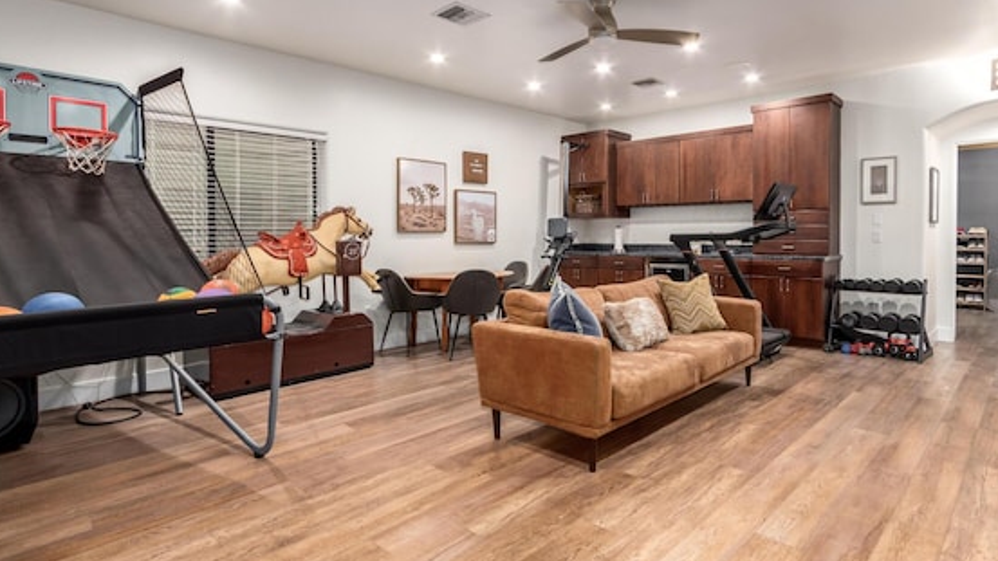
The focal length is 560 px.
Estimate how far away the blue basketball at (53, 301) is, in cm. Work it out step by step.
Endpoints: (21, 309), (84, 303)
Actual size ≈ 26.3 cm
Size in pixels = √((84 − 21)² + (309 − 303)²) = 63 px
Depth = focal length × actual size / size in pixels = 560 × 26.3 / 63 = 233.8 cm
